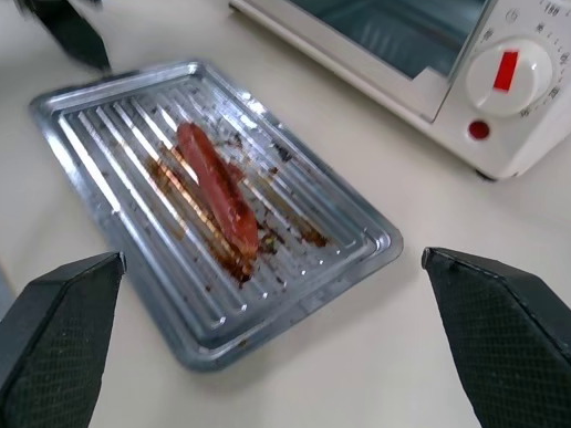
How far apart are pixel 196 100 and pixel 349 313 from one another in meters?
0.202

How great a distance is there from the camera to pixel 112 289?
3.64 inches

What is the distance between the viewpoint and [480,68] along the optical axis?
282 millimetres

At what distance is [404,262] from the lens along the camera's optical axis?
10.66 inches

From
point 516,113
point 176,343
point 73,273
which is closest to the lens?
point 73,273

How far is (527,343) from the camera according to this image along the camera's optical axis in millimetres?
68

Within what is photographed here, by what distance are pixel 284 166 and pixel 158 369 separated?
15.8 cm

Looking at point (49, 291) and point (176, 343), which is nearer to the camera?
point (49, 291)

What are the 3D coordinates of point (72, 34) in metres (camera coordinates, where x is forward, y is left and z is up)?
(0.317, 0.158, 0.133)

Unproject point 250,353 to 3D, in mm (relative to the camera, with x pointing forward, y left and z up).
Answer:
(218, 18, -71)

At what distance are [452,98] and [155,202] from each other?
20.9cm

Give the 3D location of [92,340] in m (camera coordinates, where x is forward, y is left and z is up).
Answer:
(0.080, 0.037, -0.024)

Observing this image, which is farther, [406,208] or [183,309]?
[406,208]

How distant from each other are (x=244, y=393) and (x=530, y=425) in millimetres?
158

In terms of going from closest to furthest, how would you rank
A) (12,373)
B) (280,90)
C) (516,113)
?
1. (12,373)
2. (516,113)
3. (280,90)

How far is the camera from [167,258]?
23.7 centimetres

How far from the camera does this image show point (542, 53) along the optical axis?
264 mm

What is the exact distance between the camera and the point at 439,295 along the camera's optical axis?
0.100 meters

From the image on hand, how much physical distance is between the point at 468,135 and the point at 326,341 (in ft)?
0.578

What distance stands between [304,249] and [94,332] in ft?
0.595

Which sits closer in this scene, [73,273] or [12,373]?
[12,373]

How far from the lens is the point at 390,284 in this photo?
25.8 cm

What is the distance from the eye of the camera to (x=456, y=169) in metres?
0.344
